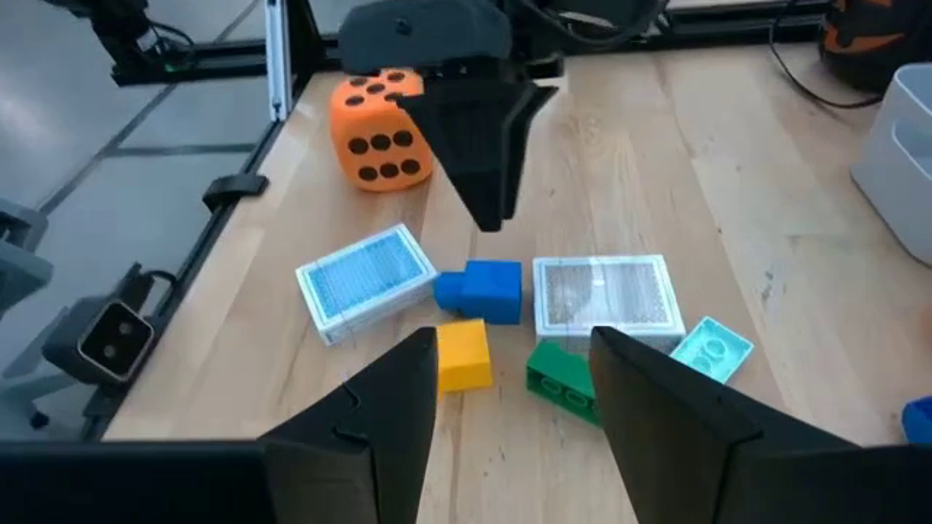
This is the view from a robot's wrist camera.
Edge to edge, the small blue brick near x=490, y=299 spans 38 mm.
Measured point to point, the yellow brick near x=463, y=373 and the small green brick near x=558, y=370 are 56 mm apart.
